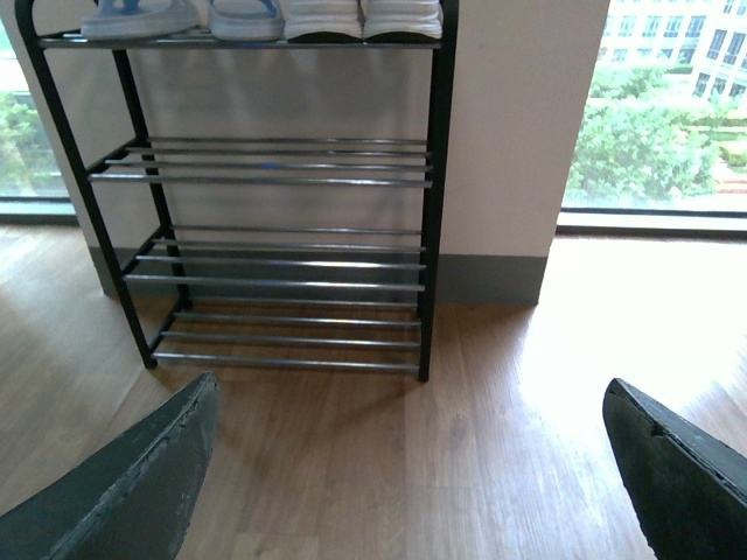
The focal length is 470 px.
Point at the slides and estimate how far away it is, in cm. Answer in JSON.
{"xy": [139, 18], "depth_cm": 53.8}
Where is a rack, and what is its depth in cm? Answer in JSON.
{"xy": [434, 188], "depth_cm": 64.2}
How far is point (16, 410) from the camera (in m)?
0.746
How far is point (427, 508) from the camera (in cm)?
61.6
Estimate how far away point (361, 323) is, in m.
0.912
